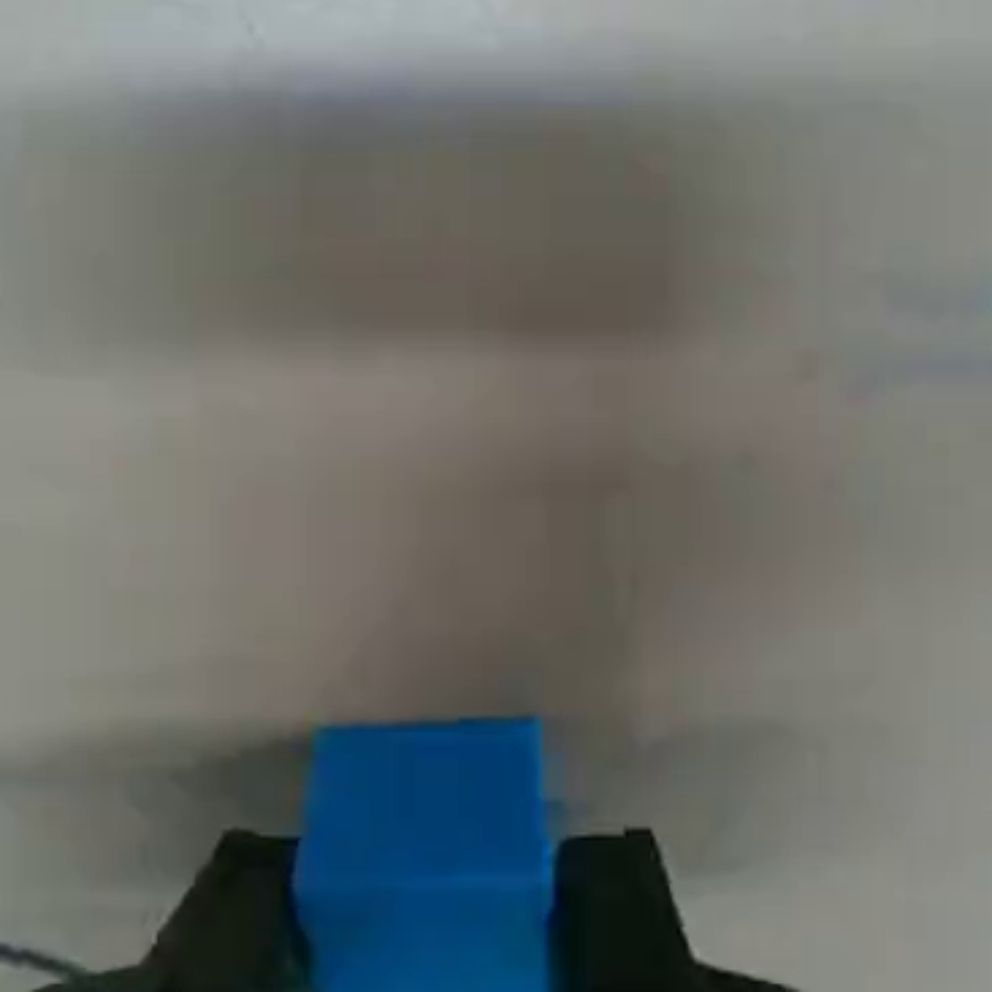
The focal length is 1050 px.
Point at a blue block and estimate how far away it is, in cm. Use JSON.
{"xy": [424, 868], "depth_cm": 13.0}
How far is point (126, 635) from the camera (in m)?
0.16
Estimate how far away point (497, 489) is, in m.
0.15
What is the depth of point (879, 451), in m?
0.15
